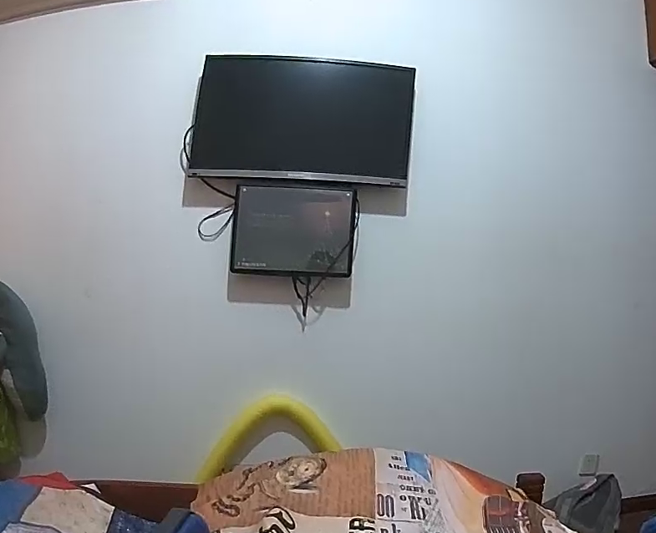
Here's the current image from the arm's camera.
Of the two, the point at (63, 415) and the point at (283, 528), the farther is the point at (63, 415).
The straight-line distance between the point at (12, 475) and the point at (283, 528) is 1.48 m.
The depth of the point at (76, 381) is 1.66 m.
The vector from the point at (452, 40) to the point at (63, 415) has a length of 1.97 m.
